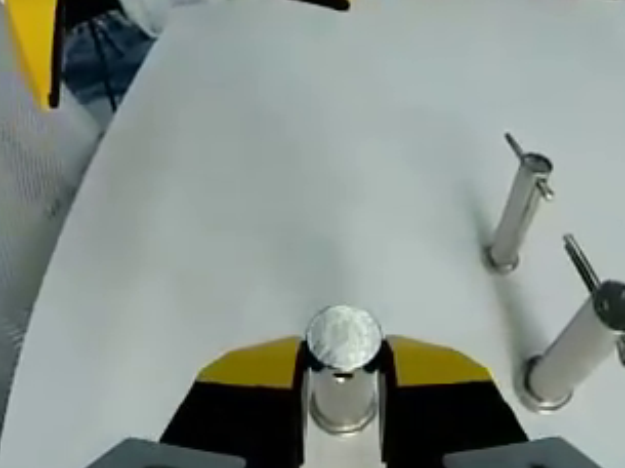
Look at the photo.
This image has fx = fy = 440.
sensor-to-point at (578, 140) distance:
25 cm.
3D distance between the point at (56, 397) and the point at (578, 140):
34 cm.
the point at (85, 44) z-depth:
71 cm.
